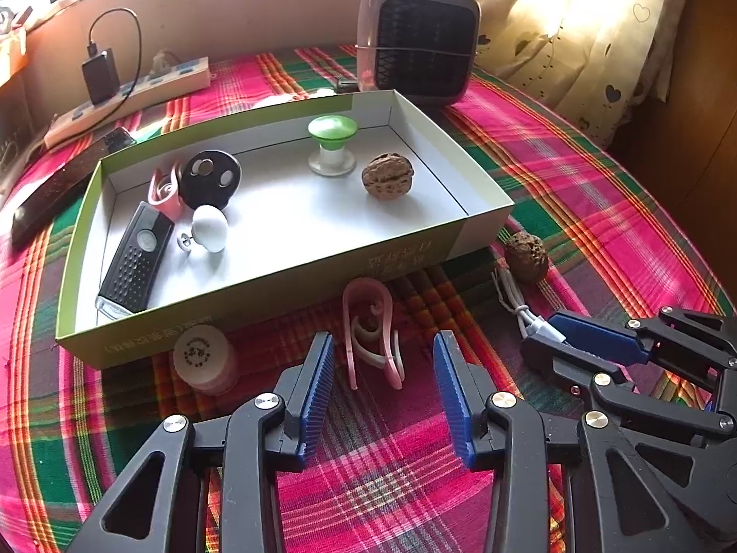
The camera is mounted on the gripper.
(1) If I nudge the small round jar located at (199, 351) closer to the walnut located at (387, 176), which way does it travel in the photo, left or right?
Solution: right
(2) On a centred gripper, which side is a bumper pad against the small round jar located at (199, 351) least needed, left or right?
Solution: right
(3) Sorting the small round jar located at (199, 351) and the walnut located at (387, 176) by pixel row counted from the top, smallest first, which ends up first in the list: the walnut located at (387, 176) or the small round jar located at (199, 351)?
Solution: the walnut
